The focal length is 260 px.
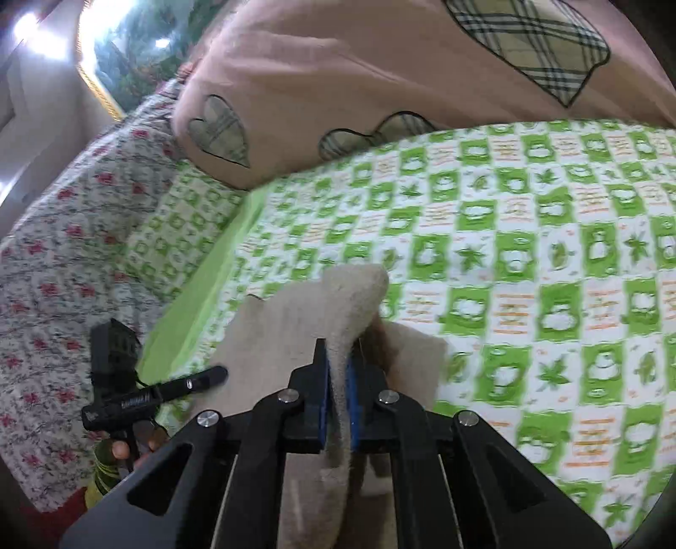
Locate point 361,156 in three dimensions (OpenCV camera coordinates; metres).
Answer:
(0.042, -0.202, 0.393)

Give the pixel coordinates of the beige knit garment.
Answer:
(296,334)

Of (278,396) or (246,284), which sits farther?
(246,284)

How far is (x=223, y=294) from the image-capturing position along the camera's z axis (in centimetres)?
43.6

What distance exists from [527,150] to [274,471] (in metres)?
0.336

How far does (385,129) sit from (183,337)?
1.719 ft

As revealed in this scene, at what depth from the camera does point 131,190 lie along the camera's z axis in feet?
1.604

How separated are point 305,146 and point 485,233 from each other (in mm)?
362

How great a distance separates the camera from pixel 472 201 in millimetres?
226

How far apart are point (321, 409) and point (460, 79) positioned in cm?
37.5

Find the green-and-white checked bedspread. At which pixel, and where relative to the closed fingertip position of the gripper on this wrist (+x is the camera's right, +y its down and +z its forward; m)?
(549, 262), offset (0.170, -0.049, 0.025)

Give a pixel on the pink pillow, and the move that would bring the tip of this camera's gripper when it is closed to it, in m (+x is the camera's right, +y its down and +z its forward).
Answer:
(380,85), offset (0.062, -0.308, 0.156)

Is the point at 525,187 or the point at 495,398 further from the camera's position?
the point at 525,187

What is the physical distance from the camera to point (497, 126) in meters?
0.238

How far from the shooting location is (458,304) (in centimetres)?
19.3

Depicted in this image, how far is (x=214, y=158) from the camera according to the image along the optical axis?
21.65 inches

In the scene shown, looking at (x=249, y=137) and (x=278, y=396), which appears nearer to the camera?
(x=278, y=396)

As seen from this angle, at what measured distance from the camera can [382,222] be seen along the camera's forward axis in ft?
0.953

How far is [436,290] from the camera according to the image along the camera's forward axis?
0.691 feet

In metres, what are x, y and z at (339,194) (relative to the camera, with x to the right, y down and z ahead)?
(0.004, -0.128, 0.384)
